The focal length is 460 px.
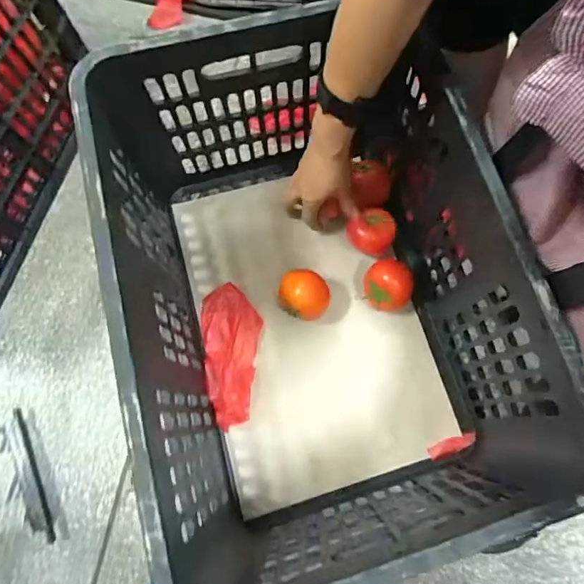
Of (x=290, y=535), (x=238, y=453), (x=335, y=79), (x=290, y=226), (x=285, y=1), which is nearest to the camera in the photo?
(x=335, y=79)

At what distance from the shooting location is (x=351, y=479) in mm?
577

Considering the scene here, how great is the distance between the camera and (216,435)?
555mm

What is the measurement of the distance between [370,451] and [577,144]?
1.463ft

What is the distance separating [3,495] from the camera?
1.977 ft

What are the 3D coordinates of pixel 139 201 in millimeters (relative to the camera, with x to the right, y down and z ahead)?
(-166, -100, 519)

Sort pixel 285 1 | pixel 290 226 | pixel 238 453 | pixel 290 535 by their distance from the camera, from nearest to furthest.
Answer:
pixel 290 535 → pixel 238 453 → pixel 290 226 → pixel 285 1

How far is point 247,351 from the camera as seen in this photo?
617 millimetres

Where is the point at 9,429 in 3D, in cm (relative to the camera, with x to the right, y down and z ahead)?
(-35.3, 17.1, 61.8)

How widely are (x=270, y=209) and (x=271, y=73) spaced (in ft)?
0.639

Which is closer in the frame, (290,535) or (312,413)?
(290,535)

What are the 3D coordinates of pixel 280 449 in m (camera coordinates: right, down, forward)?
(-0.012, 0.196, 0.591)

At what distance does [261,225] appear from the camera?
658 millimetres

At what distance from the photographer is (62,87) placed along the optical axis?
0.657 m

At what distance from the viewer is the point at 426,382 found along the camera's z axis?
24.14 inches

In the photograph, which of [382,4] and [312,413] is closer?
[382,4]

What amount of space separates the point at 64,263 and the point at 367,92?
0.483m

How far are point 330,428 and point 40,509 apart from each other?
0.364 metres

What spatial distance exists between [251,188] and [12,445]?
450mm

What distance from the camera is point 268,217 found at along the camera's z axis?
659mm

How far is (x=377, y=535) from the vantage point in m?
0.388

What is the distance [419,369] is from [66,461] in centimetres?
46.4

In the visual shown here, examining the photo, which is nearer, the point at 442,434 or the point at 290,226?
the point at 442,434
